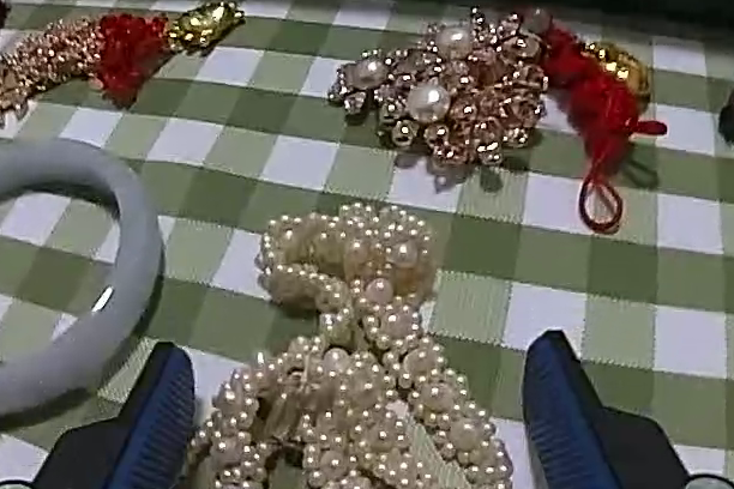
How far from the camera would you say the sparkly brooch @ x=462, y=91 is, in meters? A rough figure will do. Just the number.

0.16

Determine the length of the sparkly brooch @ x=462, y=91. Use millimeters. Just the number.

50

